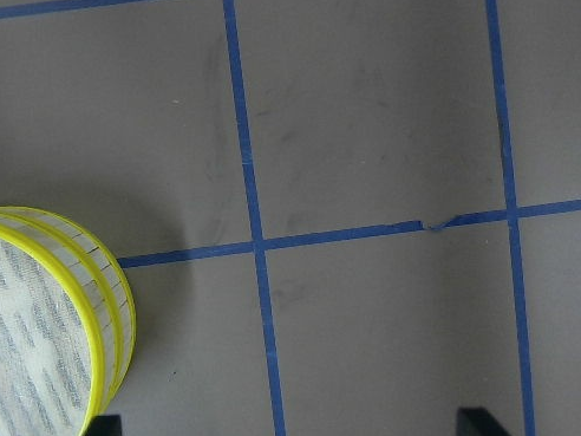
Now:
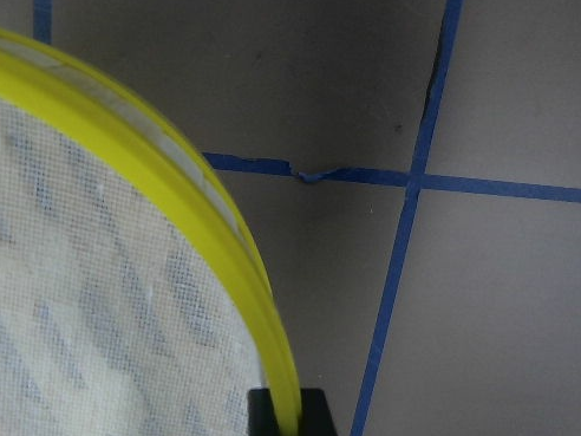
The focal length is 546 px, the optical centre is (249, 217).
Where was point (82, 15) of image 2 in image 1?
[271, 161]
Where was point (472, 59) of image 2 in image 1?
[524, 125]
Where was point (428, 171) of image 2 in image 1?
[519, 205]
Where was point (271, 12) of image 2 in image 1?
[384, 130]
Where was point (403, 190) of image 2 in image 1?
[505, 222]
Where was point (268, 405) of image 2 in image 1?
on the gripper
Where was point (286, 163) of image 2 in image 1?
[418, 222]
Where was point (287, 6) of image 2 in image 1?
[393, 124]
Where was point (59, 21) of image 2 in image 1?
[258, 167]
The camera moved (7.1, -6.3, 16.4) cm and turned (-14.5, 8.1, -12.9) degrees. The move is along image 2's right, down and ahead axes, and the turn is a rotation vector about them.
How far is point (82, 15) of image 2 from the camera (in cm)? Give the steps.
Same point in image 1: (271, 161)
Lens distortion: small
Corrected for the turn = (271, 161) rotated by (14.5, -8.1, 12.9) degrees = (222, 13)
Shift in x = 222 − 82 = 140 px
Pixels from centre = 222 − 249 = -27 px
Depth = (focal length × move right − pixels from centre × move ahead) ÷ shift = (546 × 7.1 − (-27) × 16.4) ÷ 140 = (3876.6 − (-442.8)) ÷ 140 = 4319.4 ÷ 140 = 30.9 cm
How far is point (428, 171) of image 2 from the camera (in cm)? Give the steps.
Same point in image 1: (519, 205)
Lens distortion: small
Corrected for the turn = (519, 205) rotated by (14.5, -8.1, 12.9) degrees = (445, 120)
Shift in y = 120 − 171 = -51 px
Pixels from centre = 120 − 217 = -97 px
Depth = (focal length × move down − pixels from centre × move ahead) ÷ shift = (546 × (-6.3) − (-97) × 16.4) ÷ (-51) = (-3439.8 − (-1590.8)) ÷ (-51) = -1849 ÷ (-51) = 36.3 cm
